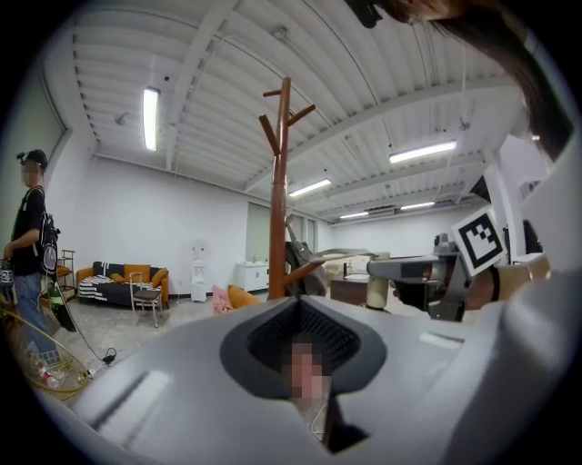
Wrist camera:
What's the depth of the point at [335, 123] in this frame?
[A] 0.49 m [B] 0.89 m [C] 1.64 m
C

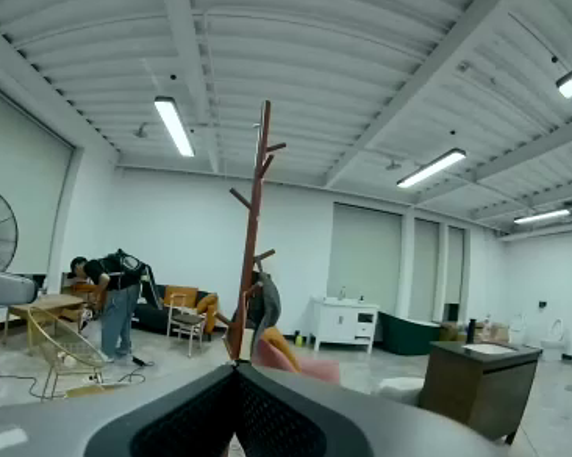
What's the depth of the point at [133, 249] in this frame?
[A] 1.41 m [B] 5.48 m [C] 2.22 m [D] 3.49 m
D

